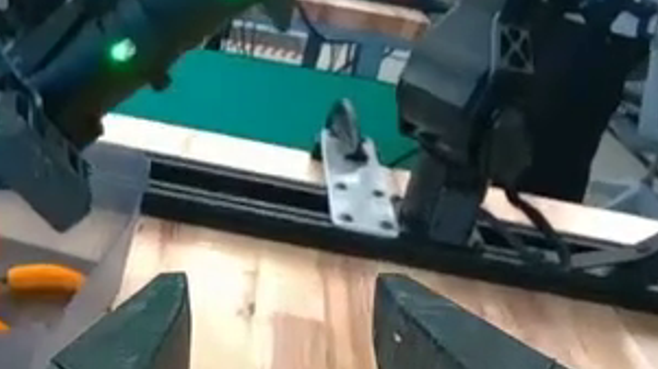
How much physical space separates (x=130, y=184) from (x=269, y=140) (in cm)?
101.9

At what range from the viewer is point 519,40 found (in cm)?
48.5

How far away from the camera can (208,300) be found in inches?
17.27

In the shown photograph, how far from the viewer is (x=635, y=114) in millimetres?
2620

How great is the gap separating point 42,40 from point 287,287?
23.9 cm

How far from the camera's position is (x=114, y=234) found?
1.384ft

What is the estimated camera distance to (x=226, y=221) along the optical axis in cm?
52.0

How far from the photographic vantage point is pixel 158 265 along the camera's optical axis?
46.0cm

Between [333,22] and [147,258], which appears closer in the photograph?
[147,258]

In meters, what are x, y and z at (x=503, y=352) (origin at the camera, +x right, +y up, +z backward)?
(0.019, -0.018, -0.081)

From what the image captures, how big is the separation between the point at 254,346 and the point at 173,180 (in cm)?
19.3

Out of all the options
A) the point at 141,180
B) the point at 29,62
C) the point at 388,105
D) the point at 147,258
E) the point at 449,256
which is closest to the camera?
the point at 29,62

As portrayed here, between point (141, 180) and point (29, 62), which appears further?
point (141, 180)

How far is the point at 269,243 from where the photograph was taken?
1.701 feet

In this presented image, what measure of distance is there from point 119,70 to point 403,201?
0.998 feet

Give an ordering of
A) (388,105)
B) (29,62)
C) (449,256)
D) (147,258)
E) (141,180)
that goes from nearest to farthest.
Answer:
(29,62)
(141,180)
(147,258)
(449,256)
(388,105)

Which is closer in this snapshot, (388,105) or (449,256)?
(449,256)

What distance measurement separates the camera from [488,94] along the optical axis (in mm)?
474

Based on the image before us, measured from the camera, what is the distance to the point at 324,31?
1.515 m

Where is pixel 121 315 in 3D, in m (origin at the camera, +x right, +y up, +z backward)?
(-0.026, -0.016, -0.085)

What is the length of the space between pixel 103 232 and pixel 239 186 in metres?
0.149

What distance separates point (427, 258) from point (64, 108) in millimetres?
308

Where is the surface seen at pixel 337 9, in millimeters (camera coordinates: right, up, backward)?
(13, 366, -1501)
